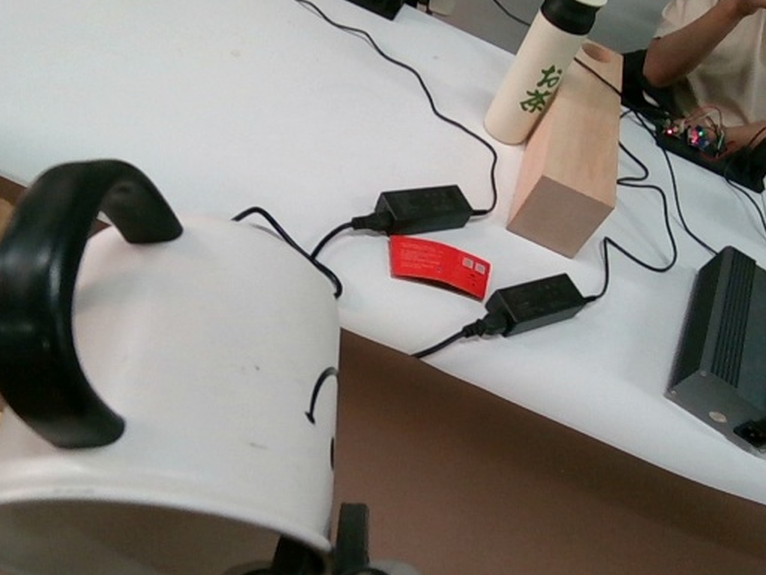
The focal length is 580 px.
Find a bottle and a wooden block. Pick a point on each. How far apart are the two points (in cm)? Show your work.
Bottle: pixel (564, 20), depth ~ 68.8 cm
Wooden block: pixel (564, 196), depth ~ 65.9 cm
Gap in the image plane ~ 21.8 cm
Depth gap = 68.8 - 65.9 = 2.9 cm
Total distance = sqrt(gap in the image plane**2 + depth gap**2) = sqrt(21.8**2 + 2.9**2) = 22.0 cm
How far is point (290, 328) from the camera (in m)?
0.14
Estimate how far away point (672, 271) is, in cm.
76.8
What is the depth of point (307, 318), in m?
0.15
